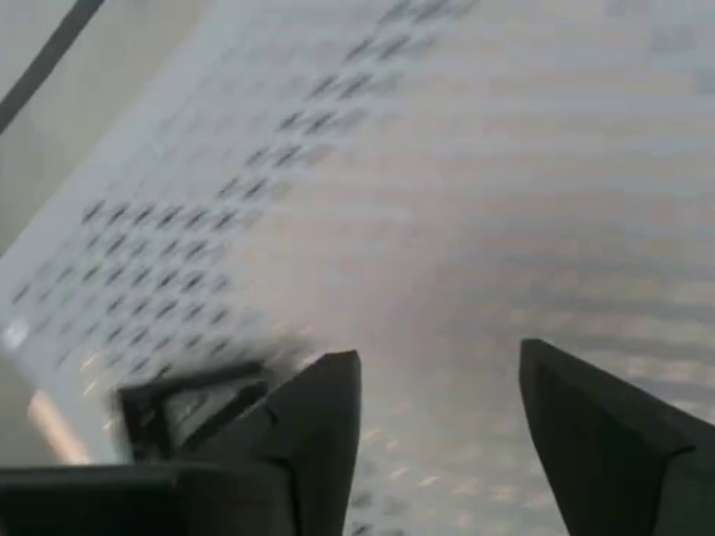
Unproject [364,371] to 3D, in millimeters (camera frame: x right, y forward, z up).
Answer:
(2, 158, -34)

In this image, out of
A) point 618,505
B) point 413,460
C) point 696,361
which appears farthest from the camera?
point 413,460

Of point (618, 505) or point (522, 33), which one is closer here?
point (618, 505)

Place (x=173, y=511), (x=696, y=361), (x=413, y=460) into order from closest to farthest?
1. (x=173, y=511)
2. (x=696, y=361)
3. (x=413, y=460)

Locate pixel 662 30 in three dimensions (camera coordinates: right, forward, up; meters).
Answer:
(0.085, 0.128, 0.066)

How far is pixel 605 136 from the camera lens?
13.4 cm

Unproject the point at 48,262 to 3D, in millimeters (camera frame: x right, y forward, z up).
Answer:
(-121, 197, 2)

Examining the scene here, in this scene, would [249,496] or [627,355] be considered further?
[627,355]

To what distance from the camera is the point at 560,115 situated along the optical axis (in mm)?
137

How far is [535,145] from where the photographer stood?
14.0cm

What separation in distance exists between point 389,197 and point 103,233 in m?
0.112

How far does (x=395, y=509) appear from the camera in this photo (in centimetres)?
15.8

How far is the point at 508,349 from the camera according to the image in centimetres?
14.4

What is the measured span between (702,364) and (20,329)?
243mm

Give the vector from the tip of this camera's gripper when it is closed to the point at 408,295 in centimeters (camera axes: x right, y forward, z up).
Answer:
(-0.1, 4.5, 1.1)

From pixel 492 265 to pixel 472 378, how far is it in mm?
36

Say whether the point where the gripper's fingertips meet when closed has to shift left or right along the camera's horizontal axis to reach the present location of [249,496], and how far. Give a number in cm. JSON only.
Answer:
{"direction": "left", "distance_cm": 2.9}

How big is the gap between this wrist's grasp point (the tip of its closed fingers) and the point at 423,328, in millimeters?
44

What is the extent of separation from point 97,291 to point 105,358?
2.6cm

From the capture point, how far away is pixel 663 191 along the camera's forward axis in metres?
0.129

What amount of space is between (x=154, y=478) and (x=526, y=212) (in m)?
0.128

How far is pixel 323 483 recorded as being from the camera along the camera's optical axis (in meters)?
0.074

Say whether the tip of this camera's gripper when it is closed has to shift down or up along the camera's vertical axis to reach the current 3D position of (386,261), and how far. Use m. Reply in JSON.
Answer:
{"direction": "up", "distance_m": 0.022}

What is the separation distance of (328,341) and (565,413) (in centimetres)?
9.2

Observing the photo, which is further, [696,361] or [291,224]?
[291,224]

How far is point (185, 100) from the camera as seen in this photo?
6.91 inches

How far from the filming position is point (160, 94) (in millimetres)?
179
